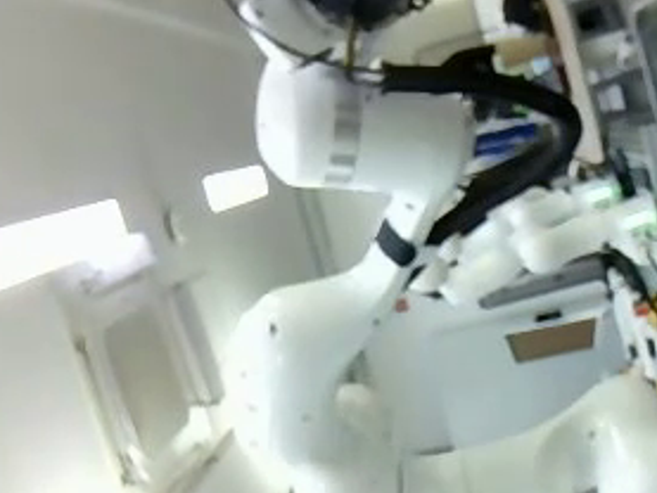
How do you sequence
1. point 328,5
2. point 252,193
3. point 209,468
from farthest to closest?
1. point 252,193
2. point 209,468
3. point 328,5

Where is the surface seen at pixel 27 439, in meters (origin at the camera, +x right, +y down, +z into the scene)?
(-0.883, 0.545, 2.382)

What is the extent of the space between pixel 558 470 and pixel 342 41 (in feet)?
1.69

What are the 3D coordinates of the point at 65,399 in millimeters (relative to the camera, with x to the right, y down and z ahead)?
(-837, 470, 2635)

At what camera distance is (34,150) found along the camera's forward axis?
291.9 cm

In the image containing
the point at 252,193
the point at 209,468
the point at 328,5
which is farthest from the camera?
the point at 252,193

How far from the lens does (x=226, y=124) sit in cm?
497.9

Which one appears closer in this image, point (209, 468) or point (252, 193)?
point (209, 468)

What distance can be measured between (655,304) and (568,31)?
2.698 ft

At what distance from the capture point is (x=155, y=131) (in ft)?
13.01

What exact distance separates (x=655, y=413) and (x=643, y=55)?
1.300 feet

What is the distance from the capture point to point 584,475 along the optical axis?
886 mm

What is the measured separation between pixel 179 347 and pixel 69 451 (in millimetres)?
989

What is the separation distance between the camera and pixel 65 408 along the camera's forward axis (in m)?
2.62

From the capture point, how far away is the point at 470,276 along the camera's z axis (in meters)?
2.40

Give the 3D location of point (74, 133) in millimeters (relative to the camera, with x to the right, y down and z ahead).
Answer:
(-976, -437, 3231)

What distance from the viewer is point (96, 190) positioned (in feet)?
10.75

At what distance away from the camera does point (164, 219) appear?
3.79m

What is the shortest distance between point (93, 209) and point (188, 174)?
1.09m

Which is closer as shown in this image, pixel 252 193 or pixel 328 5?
pixel 328 5

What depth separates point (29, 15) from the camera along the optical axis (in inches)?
123.39

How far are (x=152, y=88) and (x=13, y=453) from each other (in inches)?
88.12
